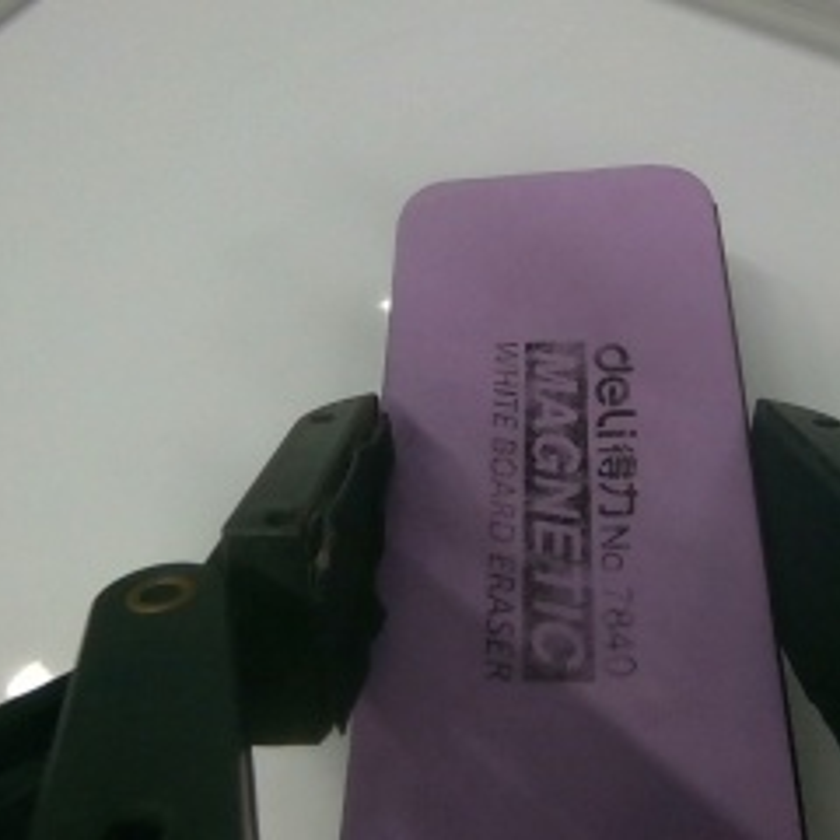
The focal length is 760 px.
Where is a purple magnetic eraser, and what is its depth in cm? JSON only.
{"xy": [568, 708], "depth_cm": 7.8}
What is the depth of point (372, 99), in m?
0.178
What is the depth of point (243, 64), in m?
0.189
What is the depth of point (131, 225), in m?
0.171
